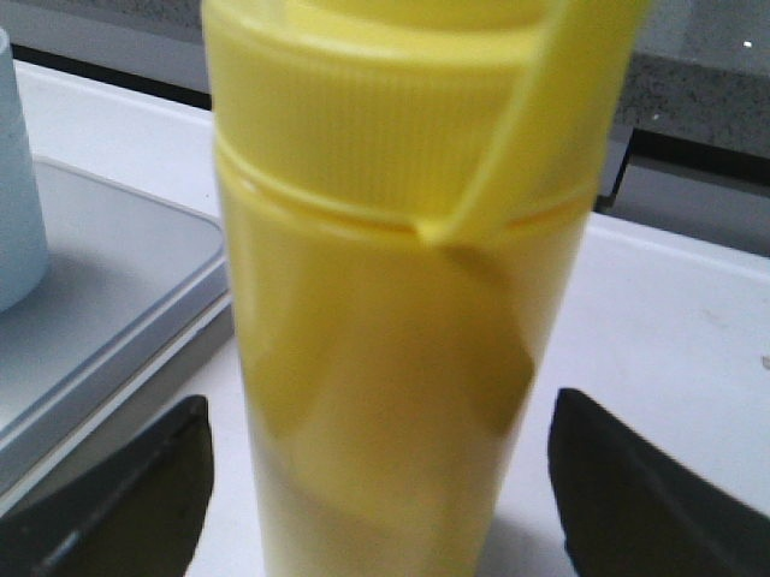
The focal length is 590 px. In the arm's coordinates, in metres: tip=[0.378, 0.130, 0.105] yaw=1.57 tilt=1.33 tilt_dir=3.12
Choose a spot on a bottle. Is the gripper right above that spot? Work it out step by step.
Bottle: at (397, 302)
Where the gripper would land: (396, 437)
Error right in the image ≈ -0.003 m
Error up in the image ≈ -0.010 m, after correcting for the viewing angle (in raw pixels, the point is above the landing spot)
Image right, in the arm's axes = (cos(yaw), sin(yaw)) = (cos(1.57), sin(1.57)) = (0.001, 1.000)
Image up, in the arm's axes = (-sin(yaw), cos(yaw)) = (-1.000, 0.001)
Move = error right * image right + error up * image up = -0.003 * (0.001, 1.000) + (-0.010) * (-1.000, 0.001) = (0.010, -0.003) m
Goal = tip + move = (0.378, 0.130) + (0.010, -0.003) = (0.388, 0.127) m
Distance to move = sqrt(0.010^2 + (-0.003)^2) = 0.010 m
Lined up (within 0.02 m)? 0.010 < 0.02, so yes
